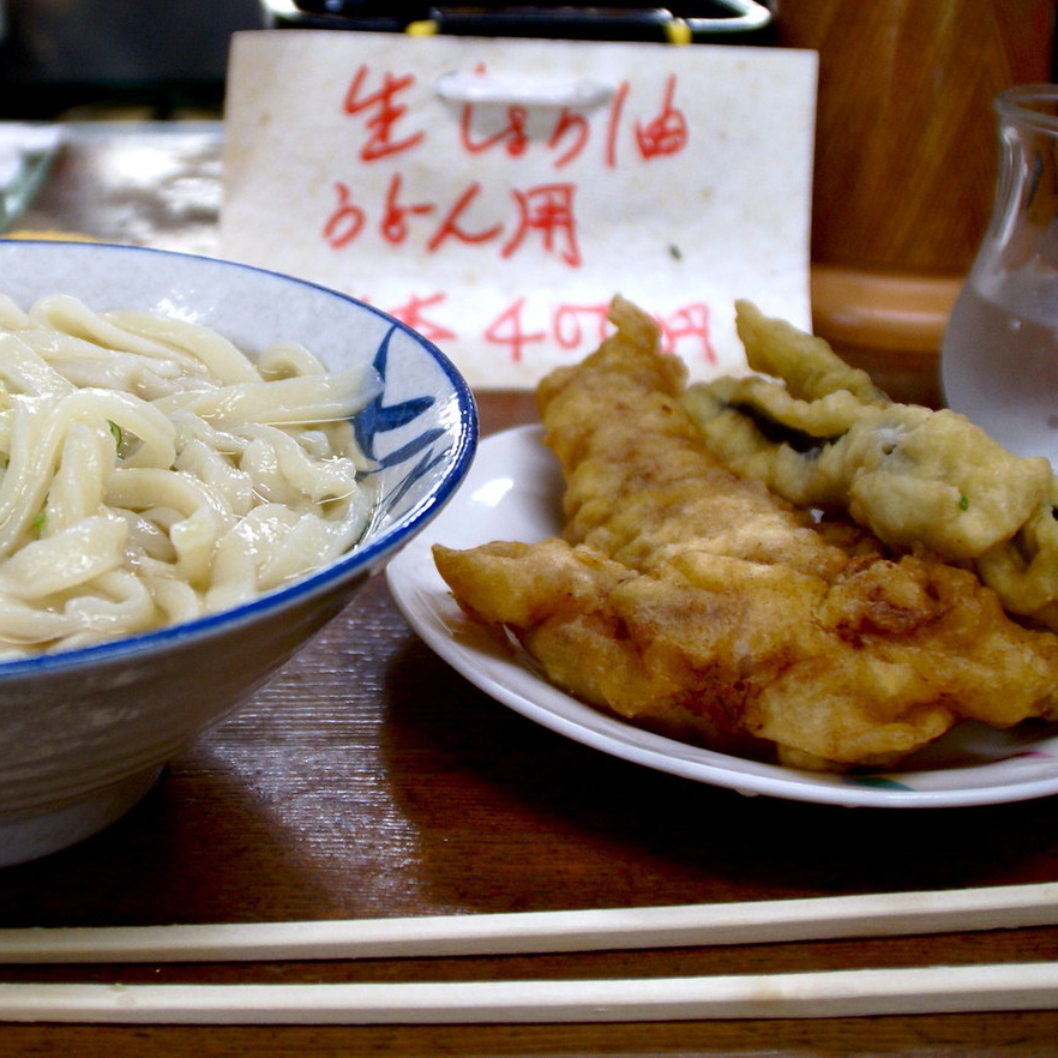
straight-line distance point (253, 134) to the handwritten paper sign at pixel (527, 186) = 86mm
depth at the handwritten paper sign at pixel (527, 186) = 586mm
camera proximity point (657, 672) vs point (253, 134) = Point (657, 672)
